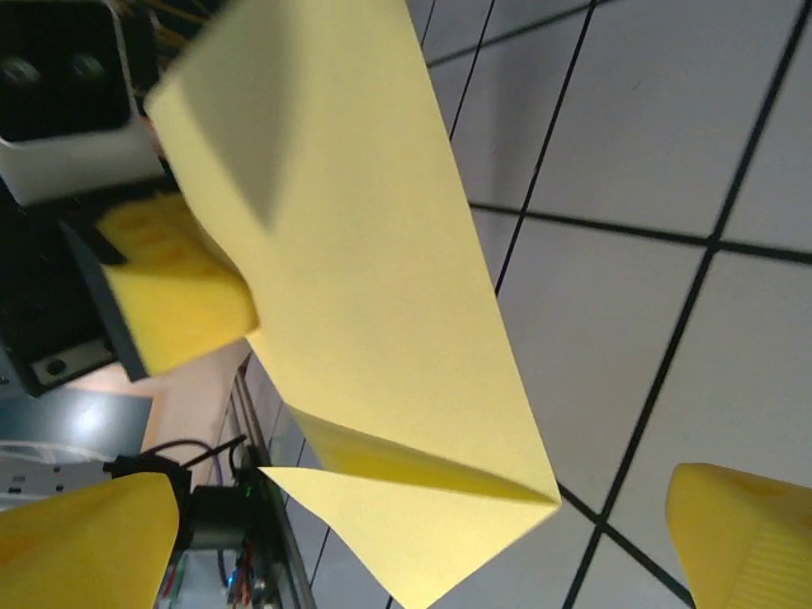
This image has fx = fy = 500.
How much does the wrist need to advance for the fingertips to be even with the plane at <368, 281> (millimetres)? 20
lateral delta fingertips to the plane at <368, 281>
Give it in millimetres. left: 9
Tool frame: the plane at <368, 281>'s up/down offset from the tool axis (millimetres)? up: 34
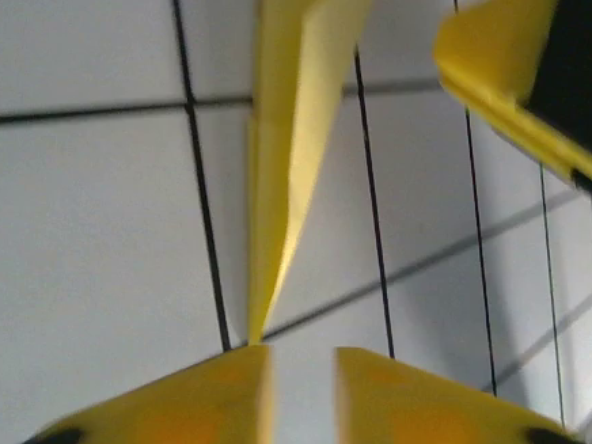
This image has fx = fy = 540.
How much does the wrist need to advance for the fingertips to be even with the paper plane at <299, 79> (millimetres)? 160
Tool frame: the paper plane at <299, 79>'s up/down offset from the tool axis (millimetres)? up: 6
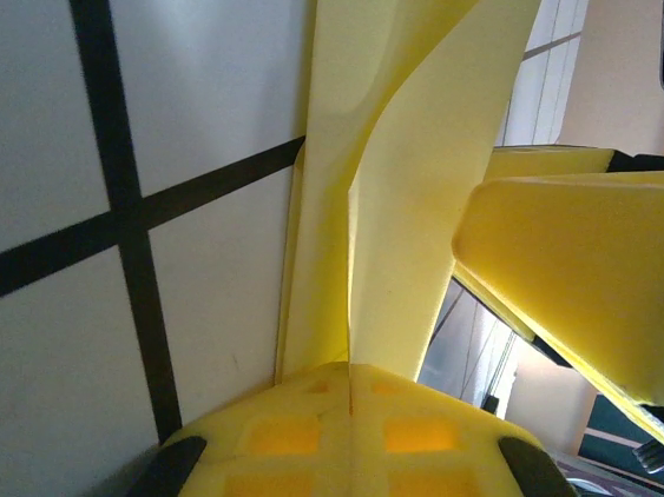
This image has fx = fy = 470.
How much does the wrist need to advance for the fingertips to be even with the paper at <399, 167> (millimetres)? 18
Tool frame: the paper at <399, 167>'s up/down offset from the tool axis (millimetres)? up: 40
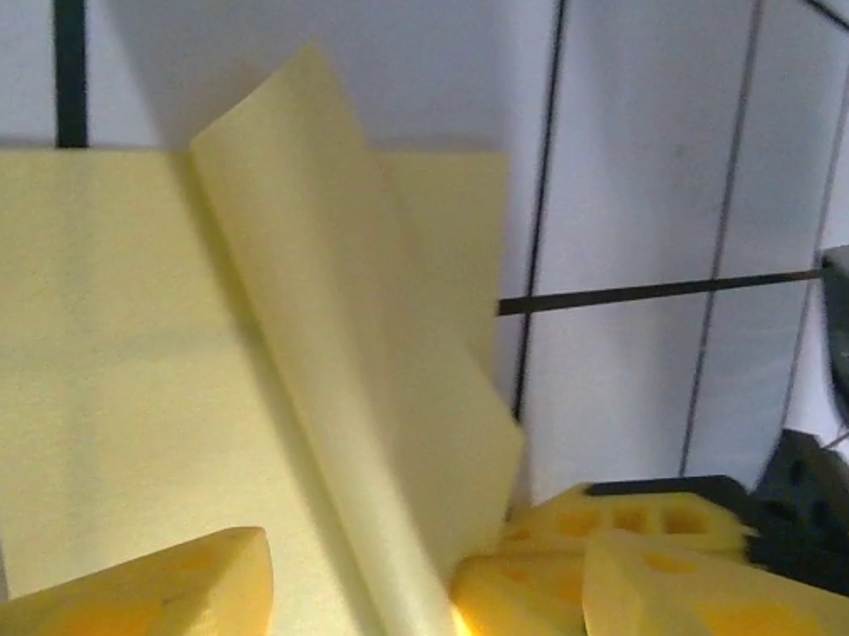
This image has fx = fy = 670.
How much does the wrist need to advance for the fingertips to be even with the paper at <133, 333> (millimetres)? 16
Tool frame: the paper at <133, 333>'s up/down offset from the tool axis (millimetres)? up: 27
